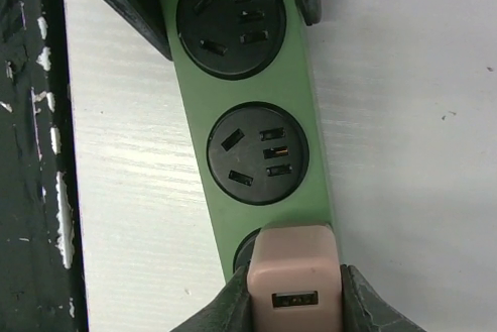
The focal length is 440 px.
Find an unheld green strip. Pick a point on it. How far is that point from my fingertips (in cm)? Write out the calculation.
Where the fingertips would meet: at (299, 273), depth: about 15.0 cm
Unheld green strip: at (278, 86), depth: about 14.9 cm
Forward = object depth - fingertip depth = 14.9 - 15.0 = -0.1 cm
Right of the fingertips: about -0.7 cm
Down from the fingertips: about -6.4 cm
Total distance = sqrt(forward^2 + right^2 + down^2) = sqrt((-0.1)^2 + (-0.7)^2 + (-6.4)^2) = 6.4 cm
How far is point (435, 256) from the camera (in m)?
0.19
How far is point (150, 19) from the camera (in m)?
0.14
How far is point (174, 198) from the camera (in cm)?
19.6
